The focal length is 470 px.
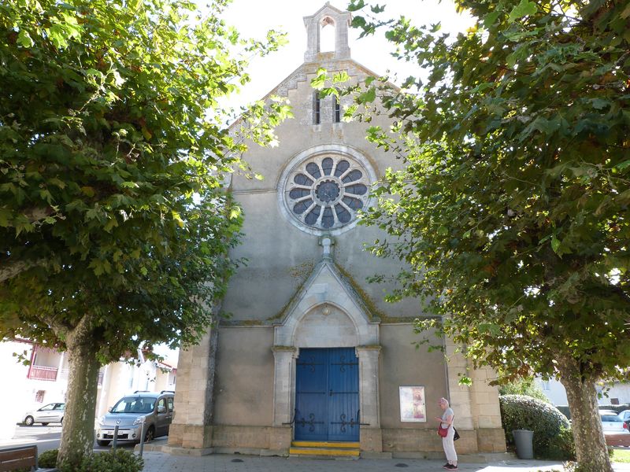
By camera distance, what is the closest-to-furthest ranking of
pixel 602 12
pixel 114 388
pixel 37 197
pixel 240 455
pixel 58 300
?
pixel 602 12
pixel 37 197
pixel 58 300
pixel 240 455
pixel 114 388

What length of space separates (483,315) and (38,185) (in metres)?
5.83

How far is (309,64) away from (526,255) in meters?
13.4

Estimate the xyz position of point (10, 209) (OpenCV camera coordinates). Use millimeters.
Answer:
(-2885, -250, 4453)

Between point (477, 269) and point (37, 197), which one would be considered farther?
point (477, 269)

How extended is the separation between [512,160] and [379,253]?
253 inches

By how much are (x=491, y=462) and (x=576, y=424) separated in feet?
14.0

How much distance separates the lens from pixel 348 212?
15.2m

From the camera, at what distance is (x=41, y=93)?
16.3ft

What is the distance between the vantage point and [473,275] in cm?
584

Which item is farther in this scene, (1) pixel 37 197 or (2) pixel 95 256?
(2) pixel 95 256

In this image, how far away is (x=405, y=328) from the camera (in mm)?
13273

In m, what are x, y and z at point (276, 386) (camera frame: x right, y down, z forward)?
(-1.07, 4.24, 13.20)

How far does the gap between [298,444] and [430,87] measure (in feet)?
34.3

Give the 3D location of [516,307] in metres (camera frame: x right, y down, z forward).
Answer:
(2.14, 0.76, 4.99)

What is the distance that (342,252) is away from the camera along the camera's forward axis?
1452 cm

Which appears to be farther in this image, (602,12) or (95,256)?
(95,256)

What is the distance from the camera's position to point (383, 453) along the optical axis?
1213 centimetres

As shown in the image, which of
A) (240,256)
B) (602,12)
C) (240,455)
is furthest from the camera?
(240,256)

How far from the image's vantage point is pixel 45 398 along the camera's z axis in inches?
1260

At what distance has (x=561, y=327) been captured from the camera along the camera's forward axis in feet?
17.8

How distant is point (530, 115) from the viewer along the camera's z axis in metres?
3.60

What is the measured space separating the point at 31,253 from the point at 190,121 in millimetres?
2423
